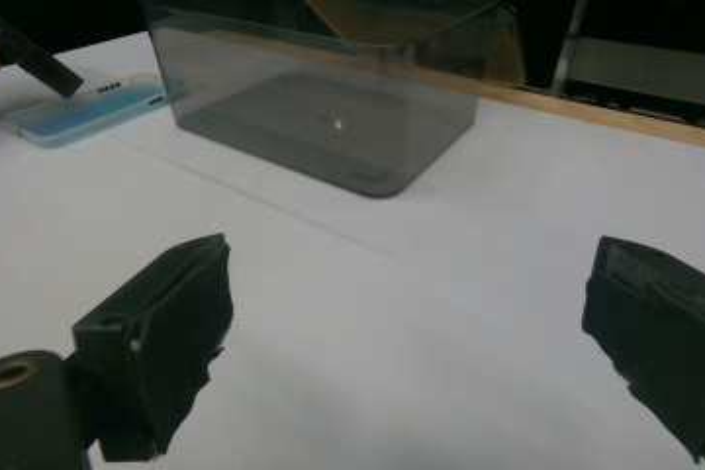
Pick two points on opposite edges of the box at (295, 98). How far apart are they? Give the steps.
Actual span ≈ 24.9 cm
Edge pixels: (169, 98), (476, 98)
Span in the image = 476 − 169 = 307 px
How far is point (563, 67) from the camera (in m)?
1.491
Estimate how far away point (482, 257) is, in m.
0.241
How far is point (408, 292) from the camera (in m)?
0.220
